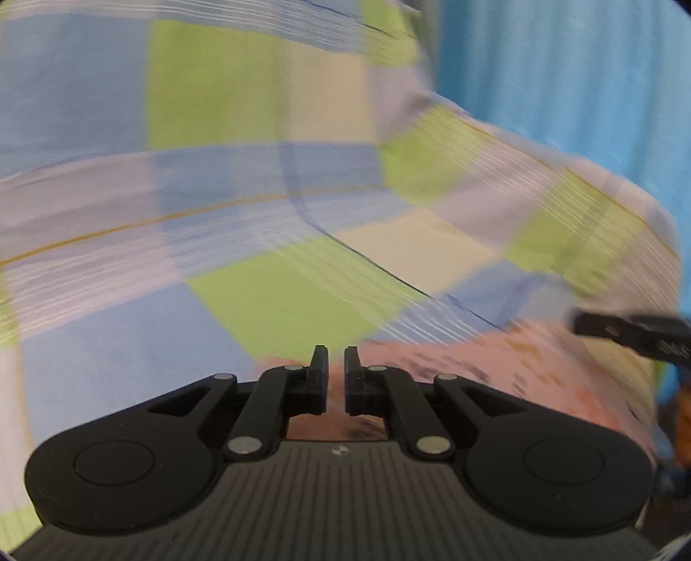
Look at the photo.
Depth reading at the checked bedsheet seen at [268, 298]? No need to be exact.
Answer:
It's roughly 11 inches from the lens.
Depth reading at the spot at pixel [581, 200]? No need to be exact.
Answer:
It's roughly 14 inches from the lens.
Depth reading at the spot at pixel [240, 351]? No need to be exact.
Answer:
It's roughly 8 inches from the lens.
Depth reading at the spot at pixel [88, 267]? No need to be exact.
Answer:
It's roughly 9 inches from the lens.
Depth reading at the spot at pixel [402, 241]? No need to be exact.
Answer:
It's roughly 15 inches from the lens.
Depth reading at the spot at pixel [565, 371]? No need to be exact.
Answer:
It's roughly 8 inches from the lens.
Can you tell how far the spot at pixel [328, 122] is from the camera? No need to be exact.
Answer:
17 inches from the camera.
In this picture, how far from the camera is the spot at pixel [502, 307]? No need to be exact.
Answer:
Somewhere near 11 inches.
